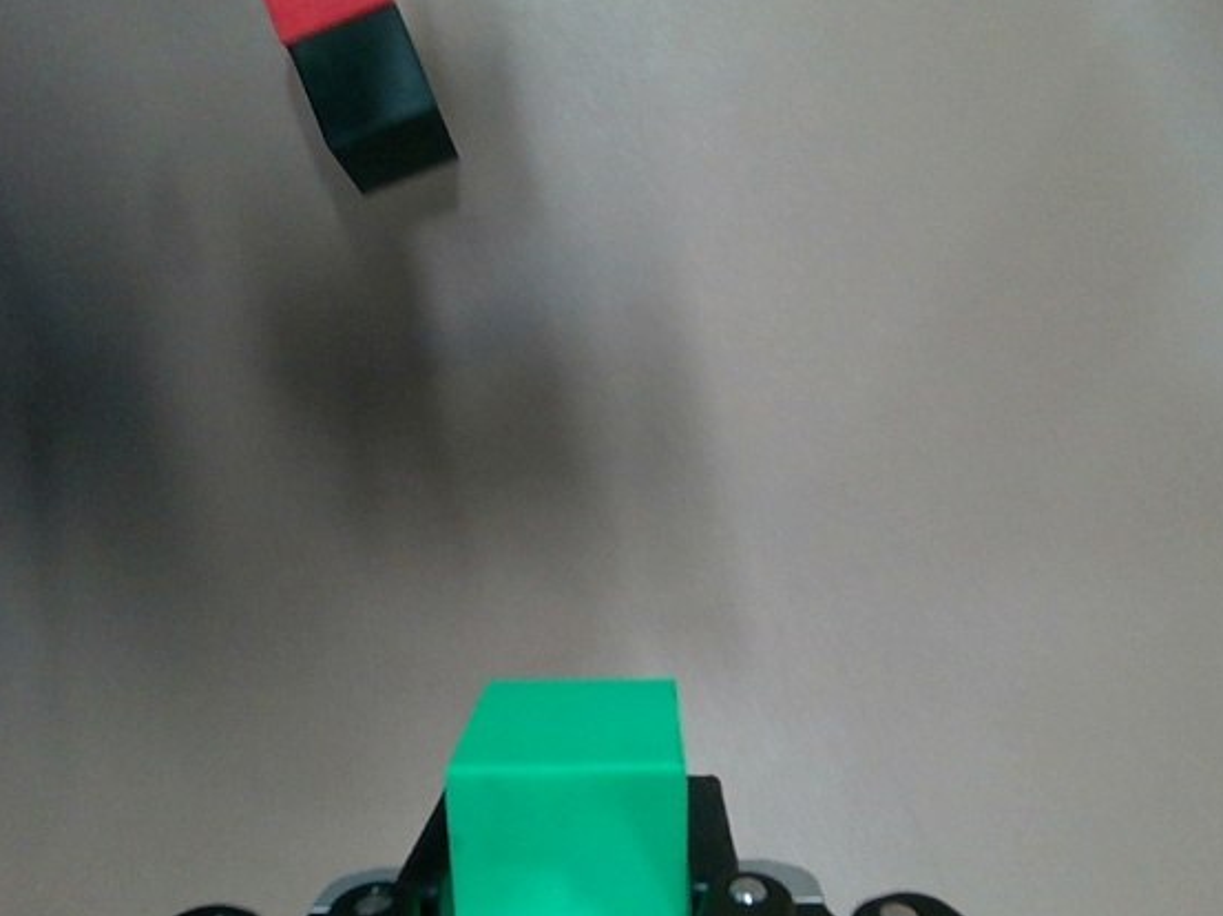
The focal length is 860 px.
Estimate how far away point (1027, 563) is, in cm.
28.0
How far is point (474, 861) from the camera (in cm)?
12.5
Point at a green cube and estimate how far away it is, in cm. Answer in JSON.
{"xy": [567, 779], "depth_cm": 12.2}
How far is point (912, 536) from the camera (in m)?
0.280
